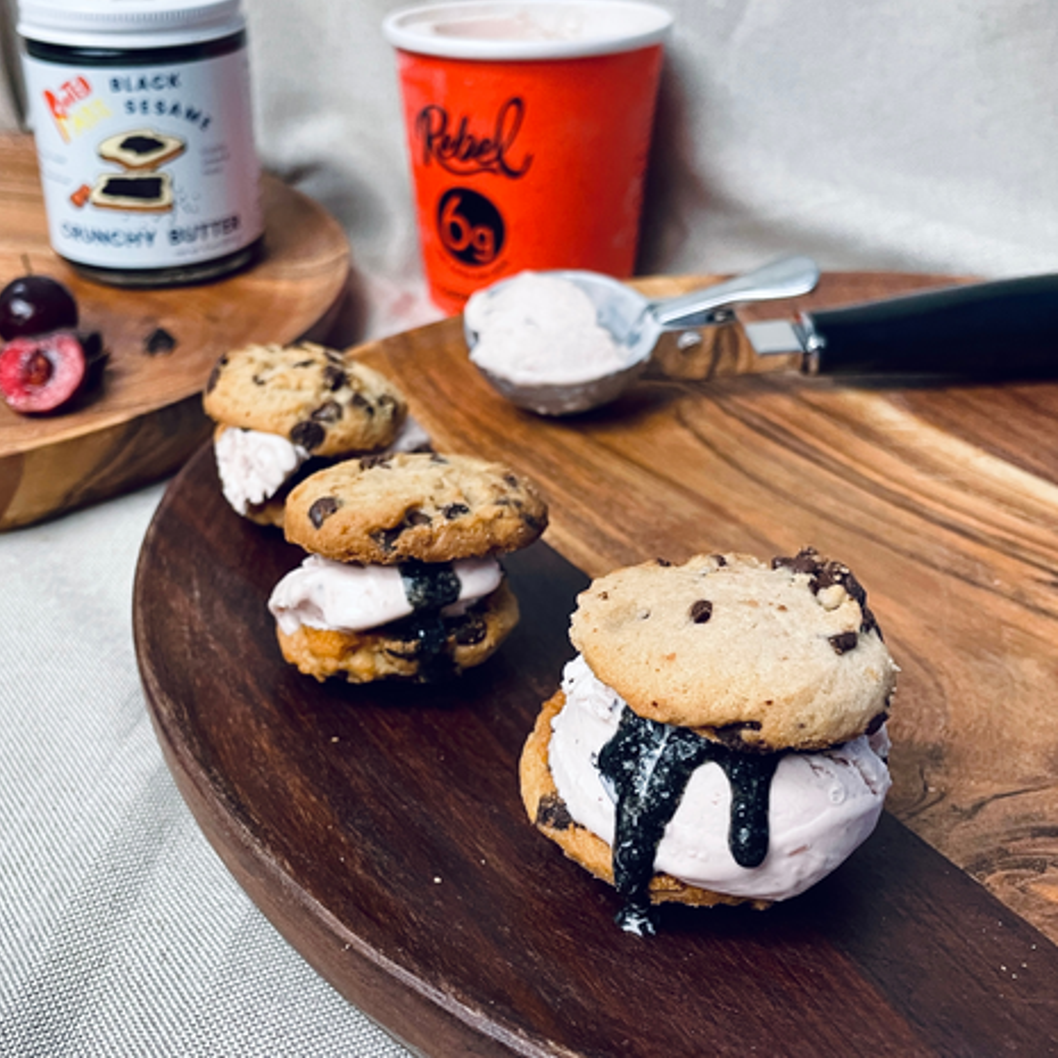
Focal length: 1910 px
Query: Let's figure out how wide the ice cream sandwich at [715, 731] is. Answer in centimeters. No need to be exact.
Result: About 7 centimeters, judging by the image.
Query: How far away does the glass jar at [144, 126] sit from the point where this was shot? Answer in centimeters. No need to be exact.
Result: About 56 centimeters.
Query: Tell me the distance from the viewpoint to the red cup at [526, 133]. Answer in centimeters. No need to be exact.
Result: About 56 centimeters from the camera.
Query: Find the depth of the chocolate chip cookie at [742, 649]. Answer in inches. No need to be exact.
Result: Somewhere near 14 inches.
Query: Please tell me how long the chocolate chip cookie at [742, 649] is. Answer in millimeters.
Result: Approximately 62 millimeters.
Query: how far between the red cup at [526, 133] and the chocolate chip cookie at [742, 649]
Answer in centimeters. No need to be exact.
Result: roughly 24 centimeters
